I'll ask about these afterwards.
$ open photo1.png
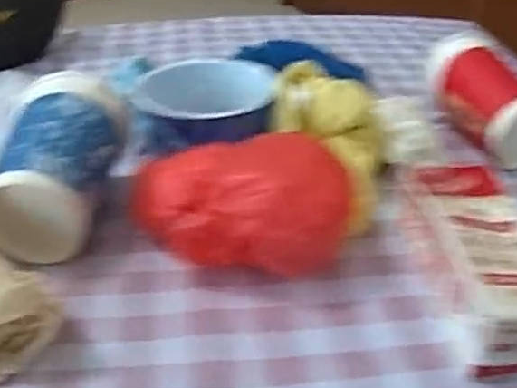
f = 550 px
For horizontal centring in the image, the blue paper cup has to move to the right.
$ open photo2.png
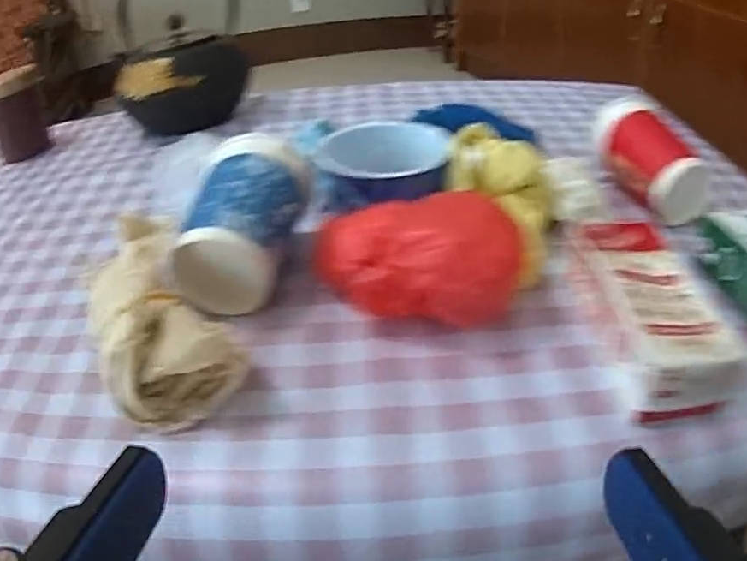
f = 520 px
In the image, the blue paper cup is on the left.
